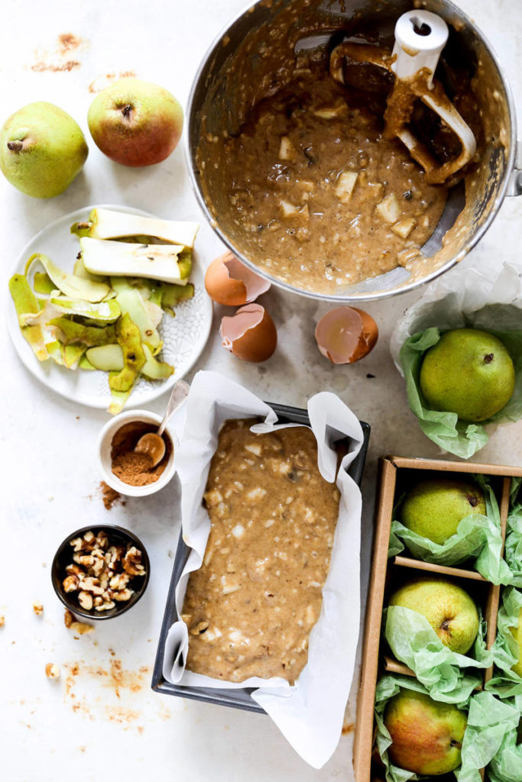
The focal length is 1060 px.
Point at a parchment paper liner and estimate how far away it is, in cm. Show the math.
Location: (341, 584)
Endpoints: (241, 387), (319, 766)
Apparent size = √((319 − 241)² + (766 − 387)²) = 387 px
Real size ≈ 29.9 cm
Depth = focal length × real size ÷ apparent size = 1060 × 29.9 ÷ 387 = 81.9 cm
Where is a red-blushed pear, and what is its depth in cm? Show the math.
Location: (135, 122)
Endpoints: (89, 111), (181, 133)
Apparent size = √((181 − 89)² + (133 − 111)²) = 95 px
Real size ≈ 7.6 cm
Depth = focal length × real size ÷ apparent size = 1060 × 7.6 ÷ 95 = 84.8 cm
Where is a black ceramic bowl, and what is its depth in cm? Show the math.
Location: (67, 559)
Endpoints: (55, 590), (145, 550)
Apparent size = √((145 − 55)² + (590 − 550)²) = 98 px
Real size ≈ 8.1 cm
Depth = focal length × real size ÷ apparent size = 1060 × 8.1 ÷ 98 = 87.6 cm
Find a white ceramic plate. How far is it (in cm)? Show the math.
Location: (170, 328)
Endpoints: (14, 272), (191, 366)
Apparent size = √((191 − 14)² + (366 − 272)²) = 200 px
Real size ≈ 16.6 cm
Depth = focal length × real size ÷ apparent size = 1060 × 16.6 ÷ 200 = 88.0 cm
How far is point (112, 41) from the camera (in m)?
0.90
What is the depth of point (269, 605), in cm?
83.5
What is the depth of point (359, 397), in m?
0.89
